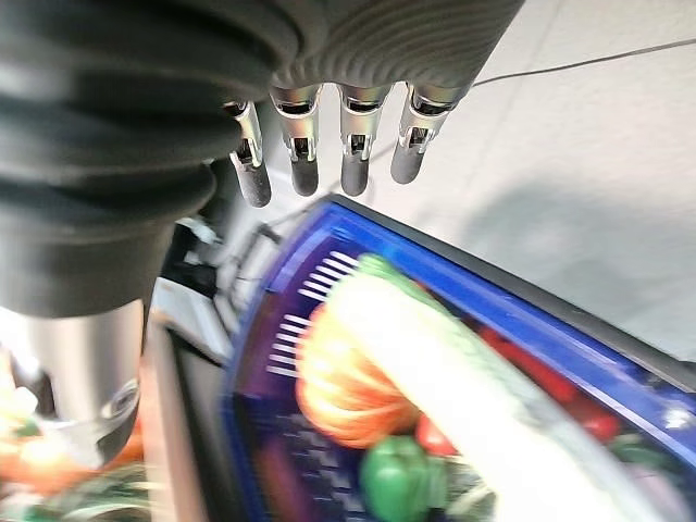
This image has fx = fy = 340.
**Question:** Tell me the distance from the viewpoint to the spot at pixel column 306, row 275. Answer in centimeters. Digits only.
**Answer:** 51.2

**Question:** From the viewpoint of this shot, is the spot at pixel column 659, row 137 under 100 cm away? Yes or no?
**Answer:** Yes

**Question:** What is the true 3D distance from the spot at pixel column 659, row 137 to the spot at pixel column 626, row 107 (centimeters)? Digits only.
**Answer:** 8.1

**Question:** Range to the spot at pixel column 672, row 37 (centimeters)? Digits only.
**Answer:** 57.9

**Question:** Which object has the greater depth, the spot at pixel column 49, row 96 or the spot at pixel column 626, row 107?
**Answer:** spot at pixel column 626, row 107

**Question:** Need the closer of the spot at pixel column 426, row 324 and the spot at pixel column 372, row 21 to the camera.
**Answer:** spot at pixel column 372, row 21

